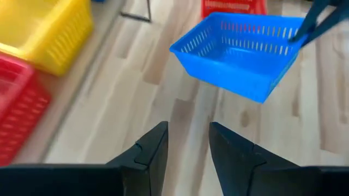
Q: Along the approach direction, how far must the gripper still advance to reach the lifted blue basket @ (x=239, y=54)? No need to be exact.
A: 255 mm
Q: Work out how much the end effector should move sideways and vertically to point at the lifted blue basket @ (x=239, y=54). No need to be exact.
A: 113 mm right, 21 mm up
